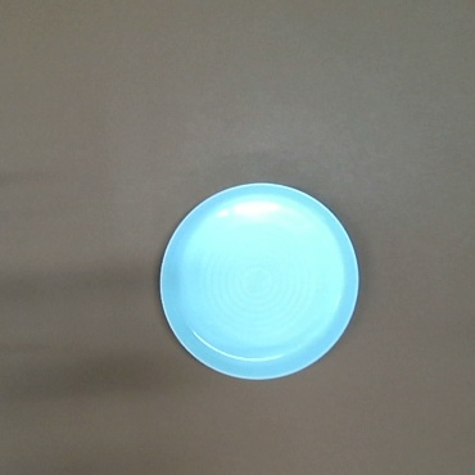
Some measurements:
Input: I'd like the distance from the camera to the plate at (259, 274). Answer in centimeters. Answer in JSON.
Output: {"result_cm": 47.7}
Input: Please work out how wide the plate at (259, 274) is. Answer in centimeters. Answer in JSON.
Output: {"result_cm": 18.5}
